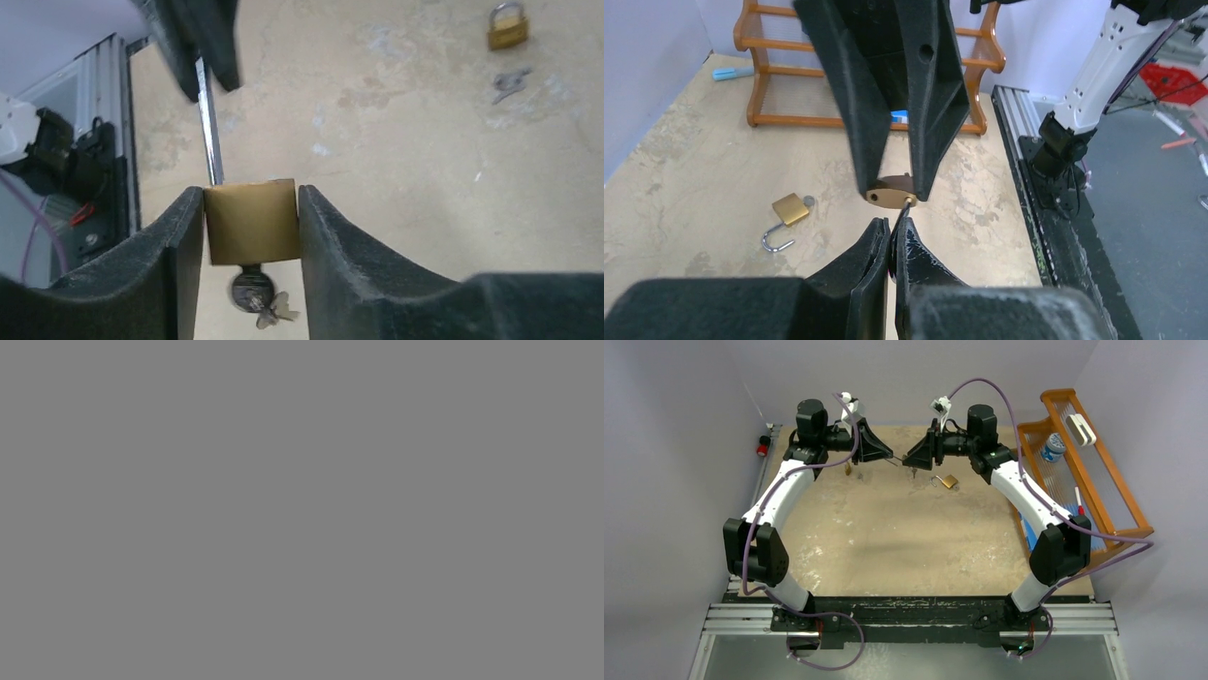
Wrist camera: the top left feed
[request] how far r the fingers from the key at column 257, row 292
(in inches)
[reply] Something like 1.3 inches.
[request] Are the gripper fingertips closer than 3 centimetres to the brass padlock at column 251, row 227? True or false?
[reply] true
